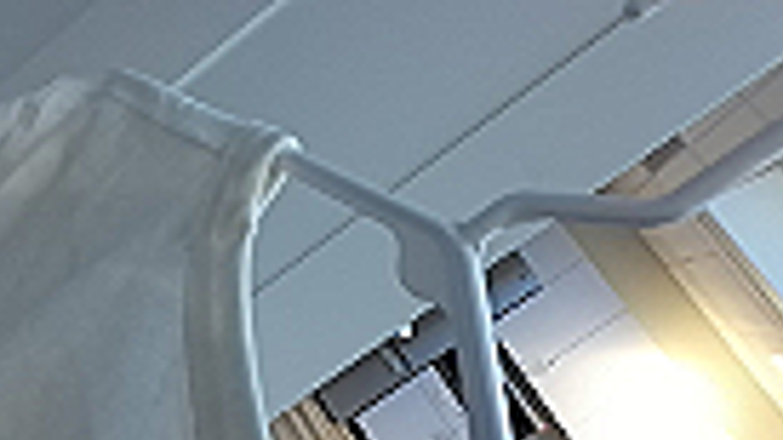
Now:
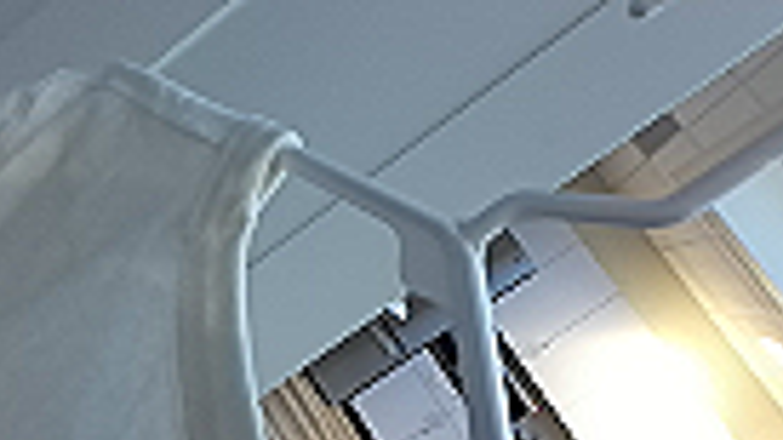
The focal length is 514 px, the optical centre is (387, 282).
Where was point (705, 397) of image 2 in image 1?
[716, 414]
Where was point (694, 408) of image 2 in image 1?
[704, 426]
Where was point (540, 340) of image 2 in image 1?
[546, 357]
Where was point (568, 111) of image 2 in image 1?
[558, 149]
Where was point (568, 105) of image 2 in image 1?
[558, 144]
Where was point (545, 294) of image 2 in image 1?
[551, 311]
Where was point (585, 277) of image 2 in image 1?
[592, 293]
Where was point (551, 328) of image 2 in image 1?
[557, 345]
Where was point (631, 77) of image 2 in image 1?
[620, 116]
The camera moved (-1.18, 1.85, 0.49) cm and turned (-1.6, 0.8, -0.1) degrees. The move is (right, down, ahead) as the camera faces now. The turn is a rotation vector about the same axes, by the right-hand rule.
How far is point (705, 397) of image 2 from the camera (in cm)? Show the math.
Same point in image 1: (716, 414)
Lens distortion: small
With the camera's turn undone = (716, 414) rotated by (1.6, -0.8, 0.1) degrees = (704, 398)
Shift in x = 704 - 705 = -1 px, too small to triangulate
Estimated depth ~ 362.2 cm
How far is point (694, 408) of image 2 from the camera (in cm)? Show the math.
Same point in image 1: (704, 426)
Lens distortion: small
With the camera's turn undone = (704, 426) rotated by (1.6, -0.8, 0.1) degrees = (692, 410)
Shift in x = 692 - 694 = -2 px, too small to triangulate
Estimated depth ~ 362.8 cm
